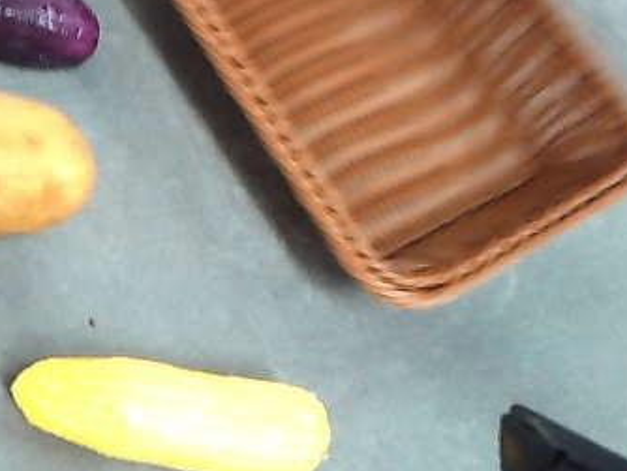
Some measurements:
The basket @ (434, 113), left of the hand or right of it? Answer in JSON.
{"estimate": "right"}
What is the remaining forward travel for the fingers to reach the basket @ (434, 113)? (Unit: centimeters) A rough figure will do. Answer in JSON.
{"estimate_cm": 40}
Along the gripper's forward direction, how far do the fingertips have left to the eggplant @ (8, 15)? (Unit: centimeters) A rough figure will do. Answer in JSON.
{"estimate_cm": 31}
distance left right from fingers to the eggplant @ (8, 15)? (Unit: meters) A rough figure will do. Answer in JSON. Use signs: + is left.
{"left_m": 0.10}
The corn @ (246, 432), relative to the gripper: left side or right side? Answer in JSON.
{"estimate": "right"}
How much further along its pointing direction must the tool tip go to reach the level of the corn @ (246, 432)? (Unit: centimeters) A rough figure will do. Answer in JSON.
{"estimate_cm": 18}
